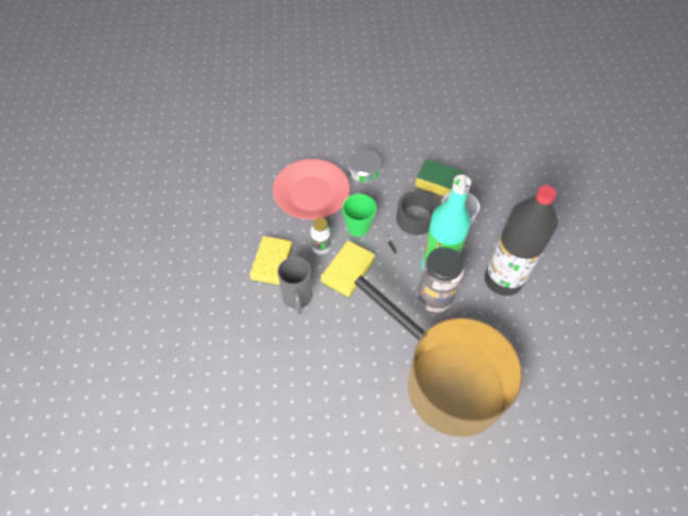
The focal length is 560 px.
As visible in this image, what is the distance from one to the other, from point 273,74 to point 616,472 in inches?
50.99

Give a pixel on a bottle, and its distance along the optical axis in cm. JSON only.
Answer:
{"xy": [320, 235], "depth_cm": 122.7}

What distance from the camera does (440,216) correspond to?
108.8 cm

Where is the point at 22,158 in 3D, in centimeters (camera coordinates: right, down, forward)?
(-83.2, -25.7, 143.5)

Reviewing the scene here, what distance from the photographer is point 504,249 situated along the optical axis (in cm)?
111.3

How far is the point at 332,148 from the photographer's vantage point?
1.455 m

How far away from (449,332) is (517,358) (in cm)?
14.5

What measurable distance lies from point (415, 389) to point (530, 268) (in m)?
0.350

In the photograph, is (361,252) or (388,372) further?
(361,252)

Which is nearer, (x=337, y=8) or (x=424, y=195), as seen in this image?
(x=424, y=195)

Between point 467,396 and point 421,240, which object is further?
point 421,240

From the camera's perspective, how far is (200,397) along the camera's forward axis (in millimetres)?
1109

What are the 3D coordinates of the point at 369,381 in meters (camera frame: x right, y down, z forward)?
(0.051, 0.249, 1.128)

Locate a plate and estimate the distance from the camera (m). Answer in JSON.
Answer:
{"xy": [311, 189], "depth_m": 1.379}

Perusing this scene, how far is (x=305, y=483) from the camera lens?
102.6cm

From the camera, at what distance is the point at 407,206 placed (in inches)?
53.33

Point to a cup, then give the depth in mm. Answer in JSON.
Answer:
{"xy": [358, 212], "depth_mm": 1321}

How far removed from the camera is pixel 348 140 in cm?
147.1

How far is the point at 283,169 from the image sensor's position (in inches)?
55.85

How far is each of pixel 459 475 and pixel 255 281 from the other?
58.1cm
